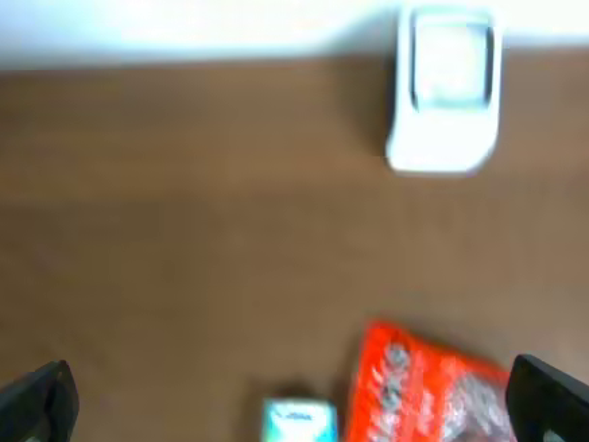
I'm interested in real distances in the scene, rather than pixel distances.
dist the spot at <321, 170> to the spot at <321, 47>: 14 cm
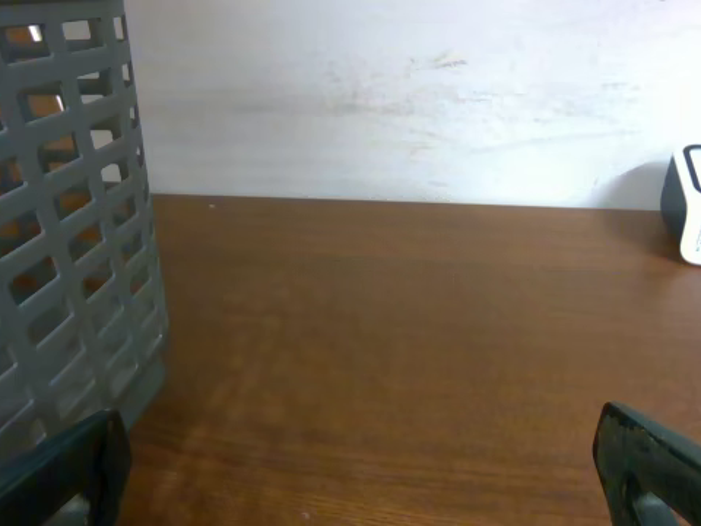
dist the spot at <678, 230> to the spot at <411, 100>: 33 cm
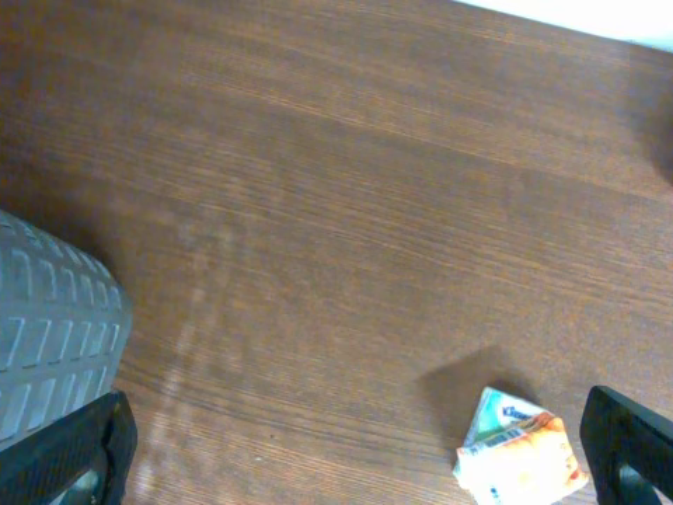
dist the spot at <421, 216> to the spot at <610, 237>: 17 cm
